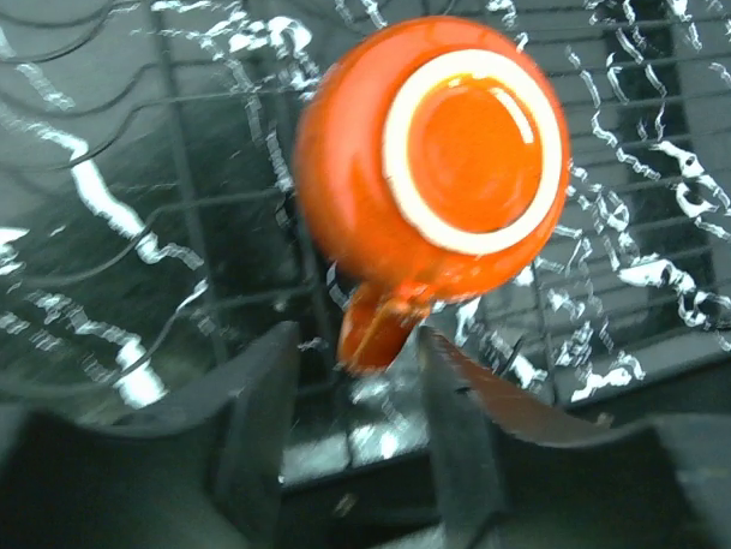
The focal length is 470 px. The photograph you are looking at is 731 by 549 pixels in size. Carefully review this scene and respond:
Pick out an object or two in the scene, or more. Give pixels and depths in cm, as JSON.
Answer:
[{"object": "dish rack", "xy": [183, 215], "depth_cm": 18.0}, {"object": "small orange mug", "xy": [441, 167], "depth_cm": 11.8}]

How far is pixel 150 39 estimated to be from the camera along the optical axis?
179mm

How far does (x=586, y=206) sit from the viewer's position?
22.8cm

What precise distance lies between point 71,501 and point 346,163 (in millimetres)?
96

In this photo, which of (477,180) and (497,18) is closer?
(477,180)

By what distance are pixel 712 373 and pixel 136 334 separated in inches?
10.63

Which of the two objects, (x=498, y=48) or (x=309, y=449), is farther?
(x=309, y=449)

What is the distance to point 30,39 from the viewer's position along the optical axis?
0.169 meters

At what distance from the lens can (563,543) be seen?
52 millimetres

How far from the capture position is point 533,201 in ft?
0.408

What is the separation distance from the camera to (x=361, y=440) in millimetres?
196

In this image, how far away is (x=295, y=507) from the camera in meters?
0.148

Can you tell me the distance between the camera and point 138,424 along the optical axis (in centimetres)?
7.1

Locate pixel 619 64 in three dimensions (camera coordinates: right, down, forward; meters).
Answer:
(0.129, -0.106, 0.236)

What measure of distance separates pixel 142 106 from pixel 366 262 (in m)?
0.116

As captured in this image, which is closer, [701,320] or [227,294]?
[227,294]

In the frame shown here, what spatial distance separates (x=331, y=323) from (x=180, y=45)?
0.125 m

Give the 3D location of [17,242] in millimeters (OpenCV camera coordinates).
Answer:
(-125, -12, 165)
